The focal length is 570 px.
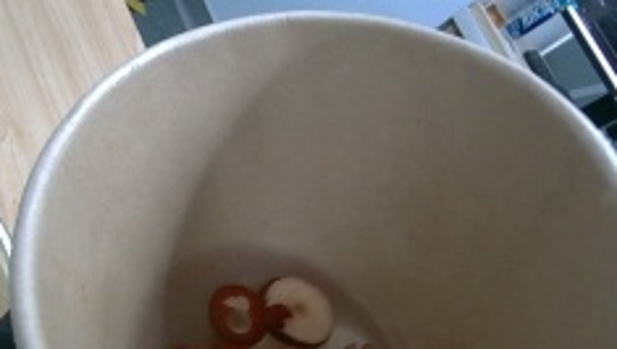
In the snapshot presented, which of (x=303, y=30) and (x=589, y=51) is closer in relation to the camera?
(x=303, y=30)

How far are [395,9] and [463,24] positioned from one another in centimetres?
18.0

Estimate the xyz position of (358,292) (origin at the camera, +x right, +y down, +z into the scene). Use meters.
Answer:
(0.013, 0.031, 0.148)

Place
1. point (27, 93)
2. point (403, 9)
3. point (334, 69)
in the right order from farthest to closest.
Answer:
point (403, 9)
point (27, 93)
point (334, 69)

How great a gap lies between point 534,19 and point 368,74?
1.61 metres

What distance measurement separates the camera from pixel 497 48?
143.5cm

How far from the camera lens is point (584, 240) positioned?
0.277 ft

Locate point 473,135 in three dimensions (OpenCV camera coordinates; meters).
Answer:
(0.028, -0.006, 0.100)

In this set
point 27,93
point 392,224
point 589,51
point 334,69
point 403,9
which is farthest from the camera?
point 589,51

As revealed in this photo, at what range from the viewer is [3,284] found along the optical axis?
189 mm

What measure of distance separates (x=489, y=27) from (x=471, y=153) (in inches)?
56.70

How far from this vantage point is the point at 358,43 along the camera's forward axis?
0.10 m

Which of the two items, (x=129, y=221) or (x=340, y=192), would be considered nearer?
(x=129, y=221)

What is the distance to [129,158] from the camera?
0.09 m

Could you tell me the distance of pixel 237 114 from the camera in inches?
4.27

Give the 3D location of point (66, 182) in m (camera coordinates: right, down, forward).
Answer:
(-0.034, 0.001, 0.077)

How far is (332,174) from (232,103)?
0.03 m

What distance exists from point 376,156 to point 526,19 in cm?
158.3

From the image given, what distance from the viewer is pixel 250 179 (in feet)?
0.41

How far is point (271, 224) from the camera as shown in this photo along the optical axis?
0.14 meters

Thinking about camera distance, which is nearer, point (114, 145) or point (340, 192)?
point (114, 145)

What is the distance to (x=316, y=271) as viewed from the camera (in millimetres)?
148
